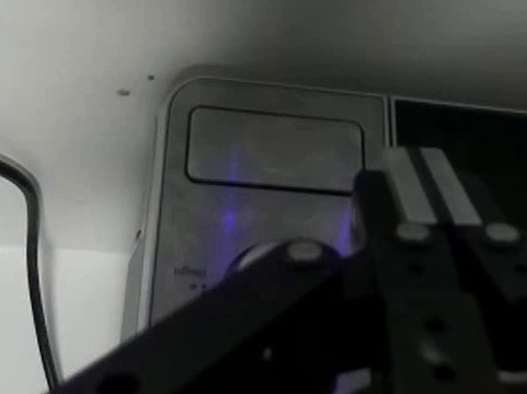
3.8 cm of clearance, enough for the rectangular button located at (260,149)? Yep
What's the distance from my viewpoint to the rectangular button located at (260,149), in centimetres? 25.2 cm
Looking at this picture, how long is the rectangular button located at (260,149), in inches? 2.3 in
